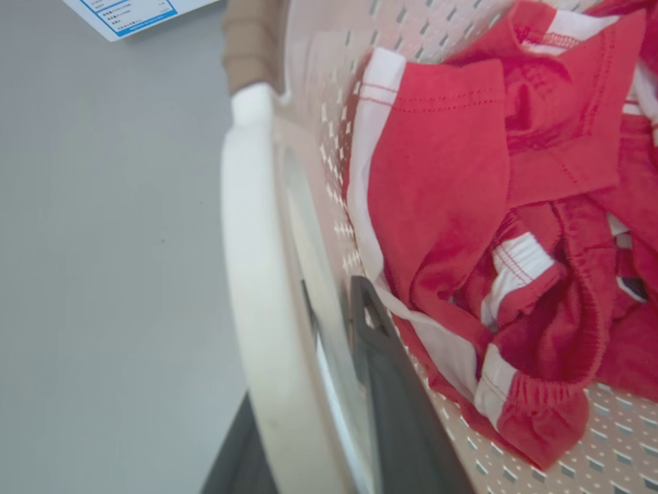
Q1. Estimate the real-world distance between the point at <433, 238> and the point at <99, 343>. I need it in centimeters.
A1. approximately 19.6 cm

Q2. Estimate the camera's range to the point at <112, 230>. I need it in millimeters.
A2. approximately 195 mm

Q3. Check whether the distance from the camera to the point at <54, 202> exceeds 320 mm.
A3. no

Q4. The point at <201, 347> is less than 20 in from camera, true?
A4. yes

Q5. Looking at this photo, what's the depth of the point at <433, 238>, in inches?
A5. approximately 5.3 in

